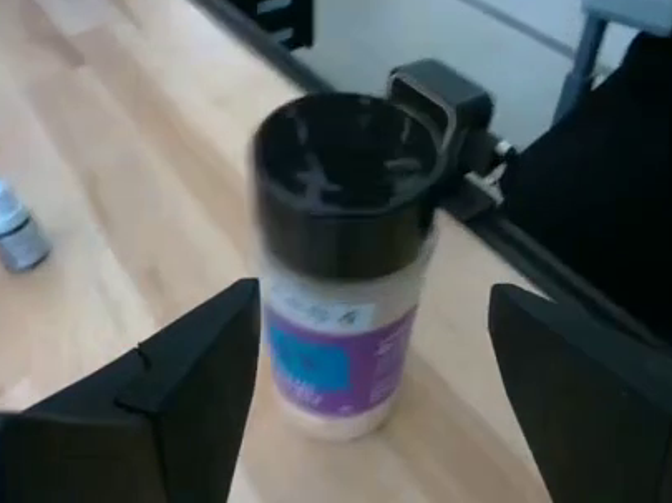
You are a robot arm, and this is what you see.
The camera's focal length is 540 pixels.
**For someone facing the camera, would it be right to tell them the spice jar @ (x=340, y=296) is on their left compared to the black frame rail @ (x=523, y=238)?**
no

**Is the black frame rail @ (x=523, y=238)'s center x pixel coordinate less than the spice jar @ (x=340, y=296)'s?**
no

